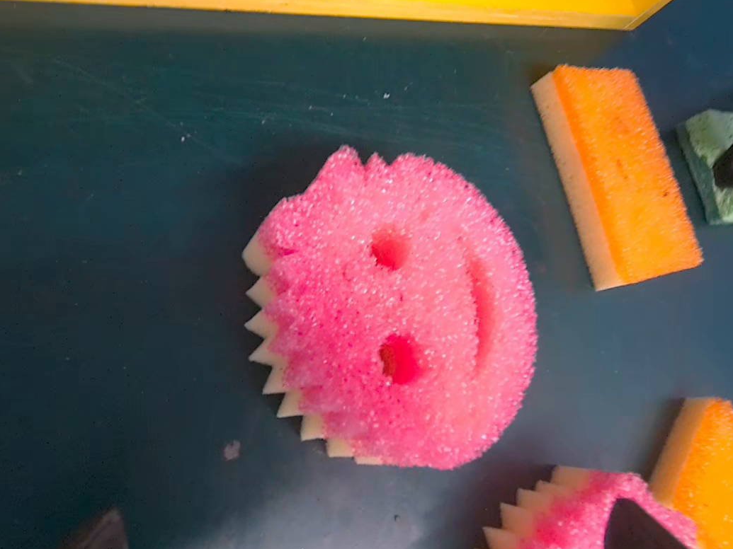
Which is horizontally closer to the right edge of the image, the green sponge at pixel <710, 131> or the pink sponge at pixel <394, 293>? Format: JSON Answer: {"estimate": "the green sponge"}
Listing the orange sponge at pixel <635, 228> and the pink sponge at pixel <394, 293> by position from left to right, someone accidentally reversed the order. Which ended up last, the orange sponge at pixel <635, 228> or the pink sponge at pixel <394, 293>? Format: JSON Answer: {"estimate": "the pink sponge"}
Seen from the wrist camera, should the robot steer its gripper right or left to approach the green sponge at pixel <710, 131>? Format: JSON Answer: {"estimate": "right"}
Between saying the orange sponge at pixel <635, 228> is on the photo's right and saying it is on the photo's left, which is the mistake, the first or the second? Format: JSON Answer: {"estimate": "the second"}
